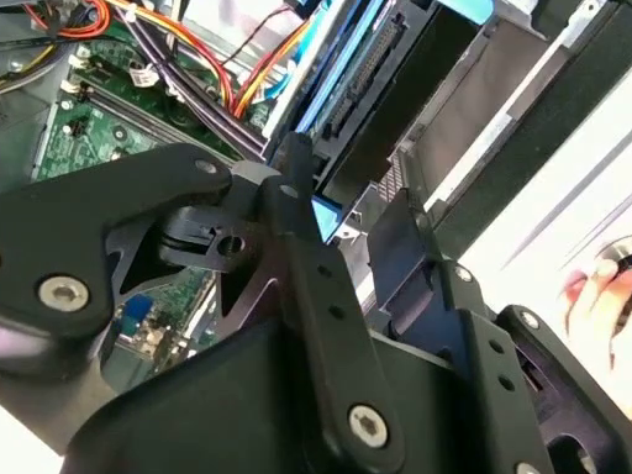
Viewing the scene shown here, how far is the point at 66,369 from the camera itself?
2.55 inches

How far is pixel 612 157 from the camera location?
1.199 feet

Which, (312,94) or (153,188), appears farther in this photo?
(312,94)

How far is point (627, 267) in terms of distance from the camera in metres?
0.385

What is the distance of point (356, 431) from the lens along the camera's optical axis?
0.208 feet

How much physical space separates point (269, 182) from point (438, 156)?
0.700ft

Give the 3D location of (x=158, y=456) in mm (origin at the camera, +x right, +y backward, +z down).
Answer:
(-18, -55, 25)

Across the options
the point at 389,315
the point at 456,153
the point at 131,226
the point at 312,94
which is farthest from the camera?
the point at 456,153

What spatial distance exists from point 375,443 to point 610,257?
41.1 cm

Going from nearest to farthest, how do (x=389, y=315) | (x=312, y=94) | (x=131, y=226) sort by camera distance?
(x=131, y=226)
(x=389, y=315)
(x=312, y=94)

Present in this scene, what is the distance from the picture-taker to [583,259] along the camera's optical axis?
41.3cm

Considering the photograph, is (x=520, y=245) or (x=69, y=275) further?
(x=520, y=245)

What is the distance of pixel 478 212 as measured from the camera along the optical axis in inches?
8.19

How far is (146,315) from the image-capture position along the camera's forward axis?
45.8cm

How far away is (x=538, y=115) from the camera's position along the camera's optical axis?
18.4 centimetres

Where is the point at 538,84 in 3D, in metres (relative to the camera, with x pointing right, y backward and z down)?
(0.085, -0.184, -0.059)

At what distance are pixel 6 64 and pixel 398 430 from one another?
409 mm

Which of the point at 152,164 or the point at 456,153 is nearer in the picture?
the point at 152,164

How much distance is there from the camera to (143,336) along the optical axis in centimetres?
44.9

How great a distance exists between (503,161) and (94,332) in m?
0.173

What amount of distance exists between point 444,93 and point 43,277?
0.326 metres

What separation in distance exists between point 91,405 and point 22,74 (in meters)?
0.354

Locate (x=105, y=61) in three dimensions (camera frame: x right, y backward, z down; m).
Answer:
(-0.151, -0.344, -0.126)
